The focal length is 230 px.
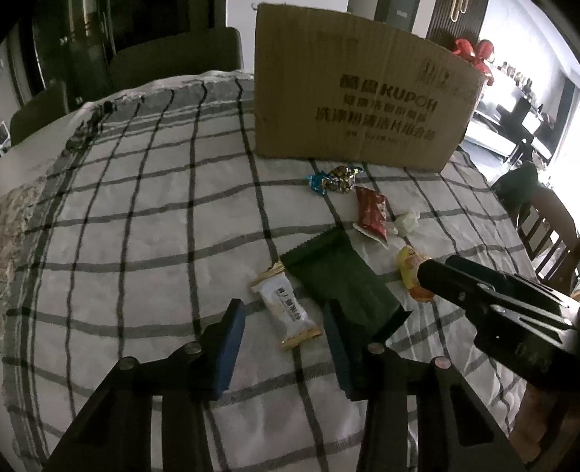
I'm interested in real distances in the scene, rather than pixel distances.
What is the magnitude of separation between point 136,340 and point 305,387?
0.370 ft

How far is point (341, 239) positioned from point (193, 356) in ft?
0.423

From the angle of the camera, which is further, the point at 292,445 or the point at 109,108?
the point at 109,108

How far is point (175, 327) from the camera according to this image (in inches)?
5.01

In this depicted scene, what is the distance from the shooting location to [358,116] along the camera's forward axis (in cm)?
18.2

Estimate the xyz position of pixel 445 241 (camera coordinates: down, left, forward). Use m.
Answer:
(0.003, -0.153, 0.191)

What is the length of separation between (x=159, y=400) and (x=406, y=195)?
0.898 ft

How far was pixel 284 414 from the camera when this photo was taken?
106mm

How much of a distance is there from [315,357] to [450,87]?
0.256m

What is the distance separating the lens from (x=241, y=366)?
120 millimetres

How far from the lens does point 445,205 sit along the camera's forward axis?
8.70 inches

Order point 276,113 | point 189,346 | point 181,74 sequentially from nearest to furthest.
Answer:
point 189,346
point 276,113
point 181,74

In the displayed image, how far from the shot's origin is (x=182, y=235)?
16.6cm

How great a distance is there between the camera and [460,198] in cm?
23.4

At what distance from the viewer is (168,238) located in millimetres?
162

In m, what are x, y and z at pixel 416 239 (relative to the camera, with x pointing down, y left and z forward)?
(0.002, -0.115, 0.187)

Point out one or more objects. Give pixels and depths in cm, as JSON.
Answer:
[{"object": "white-and-gold packet", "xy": [287, 310], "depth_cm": 13.3}, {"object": "dark green packet", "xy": [336, 276], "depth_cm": 15.2}, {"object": "checked tablecloth", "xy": [136, 223], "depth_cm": 16.7}, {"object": "cardboard box", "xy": [355, 102], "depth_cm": 17.0}]

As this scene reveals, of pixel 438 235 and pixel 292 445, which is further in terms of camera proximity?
pixel 438 235
